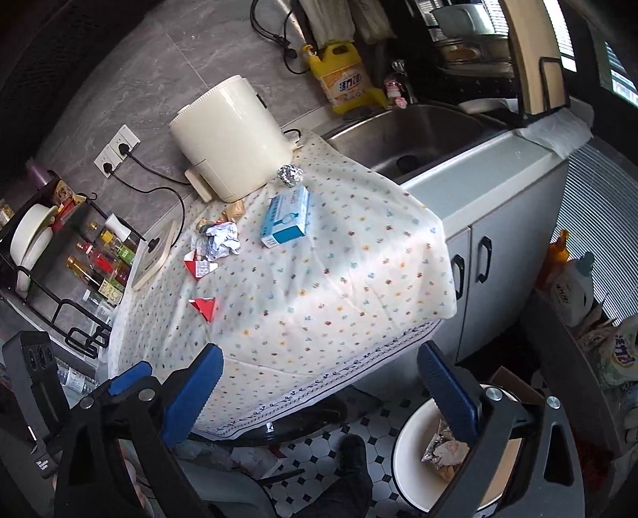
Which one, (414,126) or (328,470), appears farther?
(328,470)

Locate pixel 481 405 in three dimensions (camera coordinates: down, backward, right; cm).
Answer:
(4.9, -5.9, 5.6)

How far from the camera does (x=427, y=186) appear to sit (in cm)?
29.9

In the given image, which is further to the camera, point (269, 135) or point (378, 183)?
point (269, 135)

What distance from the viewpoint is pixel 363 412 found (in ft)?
2.811

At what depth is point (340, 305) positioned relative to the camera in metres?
0.280

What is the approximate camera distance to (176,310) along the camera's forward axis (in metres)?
0.383

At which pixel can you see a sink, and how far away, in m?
(415,135), 0.553 m

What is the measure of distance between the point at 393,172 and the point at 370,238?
403 millimetres

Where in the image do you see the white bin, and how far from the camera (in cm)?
(411, 459), 33.0 cm

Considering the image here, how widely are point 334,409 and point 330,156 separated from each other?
2.379ft

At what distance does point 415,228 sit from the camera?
26.0 cm

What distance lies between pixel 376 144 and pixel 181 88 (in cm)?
57.4

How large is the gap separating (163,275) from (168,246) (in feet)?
0.307

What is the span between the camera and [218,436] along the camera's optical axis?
1.400 feet

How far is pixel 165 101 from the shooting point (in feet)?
1.622

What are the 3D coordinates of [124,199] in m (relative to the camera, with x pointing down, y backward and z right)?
(-0.211, -0.620, -0.654)

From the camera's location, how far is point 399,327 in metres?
0.351

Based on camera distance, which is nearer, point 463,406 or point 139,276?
point 463,406

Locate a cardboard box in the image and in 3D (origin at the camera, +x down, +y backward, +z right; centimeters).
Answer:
[515, 383], at (31.9, -43.0, 52.4)
